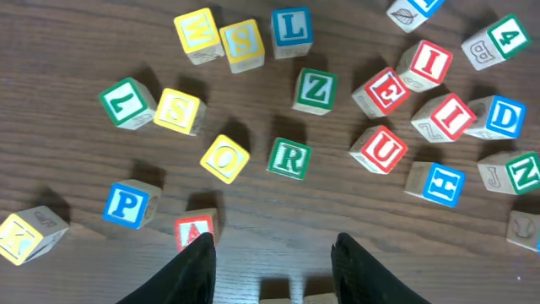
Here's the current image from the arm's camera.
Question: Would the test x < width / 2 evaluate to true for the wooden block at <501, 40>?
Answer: No.

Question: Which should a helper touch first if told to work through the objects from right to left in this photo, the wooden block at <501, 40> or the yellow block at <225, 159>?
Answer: The wooden block.

